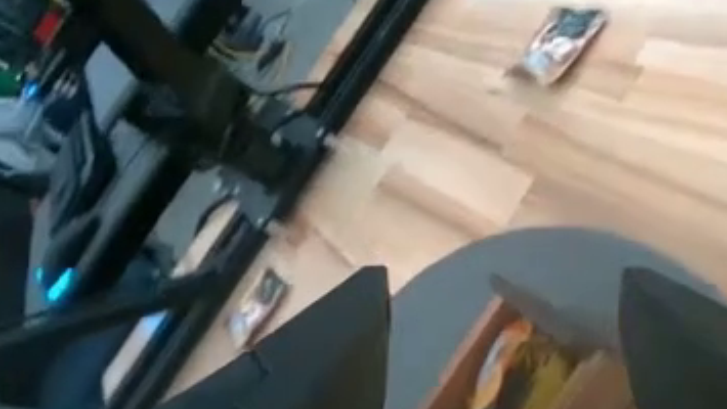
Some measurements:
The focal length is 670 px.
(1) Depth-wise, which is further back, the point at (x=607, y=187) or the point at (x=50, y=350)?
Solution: The point at (x=50, y=350)
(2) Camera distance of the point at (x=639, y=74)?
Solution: 41.2 centimeters
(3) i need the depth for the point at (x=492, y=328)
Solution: 34.2 centimeters
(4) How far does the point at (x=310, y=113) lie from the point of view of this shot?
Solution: 73.3 centimeters
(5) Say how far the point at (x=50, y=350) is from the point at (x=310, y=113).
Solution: 34.1 centimeters
